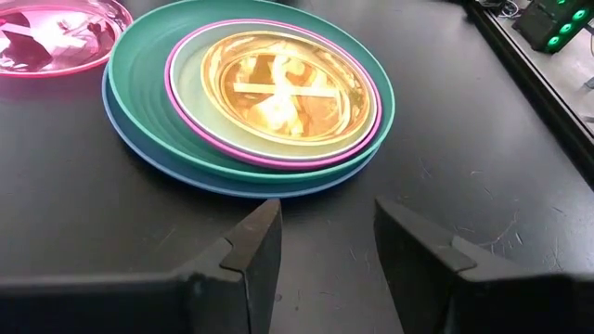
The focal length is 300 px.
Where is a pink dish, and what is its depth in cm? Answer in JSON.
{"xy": [256, 160], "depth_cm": 20.9}
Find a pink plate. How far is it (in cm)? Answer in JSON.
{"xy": [60, 33], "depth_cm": 29.3}
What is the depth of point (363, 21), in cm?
45.8
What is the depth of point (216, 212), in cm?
21.8
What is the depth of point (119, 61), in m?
0.238
